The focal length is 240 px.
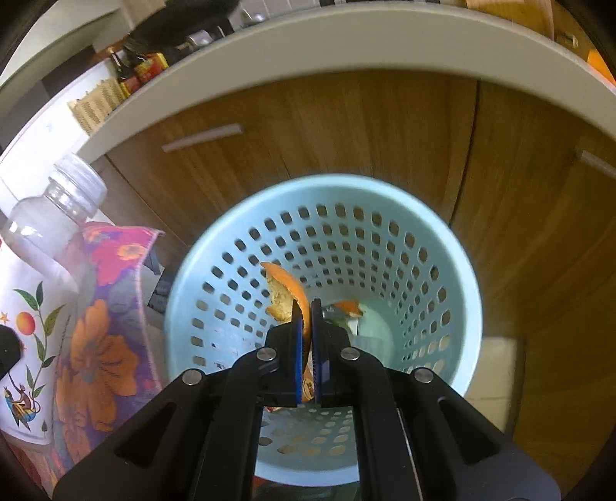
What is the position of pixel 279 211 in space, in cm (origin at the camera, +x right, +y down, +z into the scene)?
(-3.0, -4.3, 25.7)

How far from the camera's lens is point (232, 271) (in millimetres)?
268

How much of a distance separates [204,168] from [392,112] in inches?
10.18

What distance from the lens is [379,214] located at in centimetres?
22.4

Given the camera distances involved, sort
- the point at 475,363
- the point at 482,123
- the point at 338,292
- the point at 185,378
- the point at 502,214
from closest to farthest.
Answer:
the point at 185,378 < the point at 475,363 < the point at 482,123 < the point at 502,214 < the point at 338,292

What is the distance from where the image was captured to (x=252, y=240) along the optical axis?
0.269m

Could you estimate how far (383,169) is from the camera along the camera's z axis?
0.230m

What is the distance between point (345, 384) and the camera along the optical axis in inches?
2.71

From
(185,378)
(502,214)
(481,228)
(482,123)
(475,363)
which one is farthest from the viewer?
(481,228)

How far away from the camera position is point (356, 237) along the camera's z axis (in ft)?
0.899

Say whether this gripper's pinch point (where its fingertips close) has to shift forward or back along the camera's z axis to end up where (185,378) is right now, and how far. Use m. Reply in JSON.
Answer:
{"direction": "back", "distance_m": 0.066}

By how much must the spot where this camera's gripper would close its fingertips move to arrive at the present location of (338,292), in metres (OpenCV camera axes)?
(0.050, 0.032, 0.258)

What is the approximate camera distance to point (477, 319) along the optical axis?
0.125 m

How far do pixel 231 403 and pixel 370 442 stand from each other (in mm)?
39

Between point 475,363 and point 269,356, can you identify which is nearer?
point 269,356

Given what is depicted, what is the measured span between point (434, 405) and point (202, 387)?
0.236ft

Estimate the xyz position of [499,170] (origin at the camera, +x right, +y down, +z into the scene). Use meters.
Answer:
(0.193, -0.081, 0.169)

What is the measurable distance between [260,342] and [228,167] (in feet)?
0.813

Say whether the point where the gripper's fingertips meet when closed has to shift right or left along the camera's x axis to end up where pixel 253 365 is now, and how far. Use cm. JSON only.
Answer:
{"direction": "left", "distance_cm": 1.9}

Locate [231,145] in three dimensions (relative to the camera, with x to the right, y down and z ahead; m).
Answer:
(-0.090, -0.127, 0.255)

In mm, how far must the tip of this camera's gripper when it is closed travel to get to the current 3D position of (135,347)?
144

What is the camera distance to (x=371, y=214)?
0.231 metres

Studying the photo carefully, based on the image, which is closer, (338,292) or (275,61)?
(275,61)

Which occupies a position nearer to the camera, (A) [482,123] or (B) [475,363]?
(B) [475,363]

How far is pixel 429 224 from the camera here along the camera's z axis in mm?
174

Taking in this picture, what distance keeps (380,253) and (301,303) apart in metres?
0.180
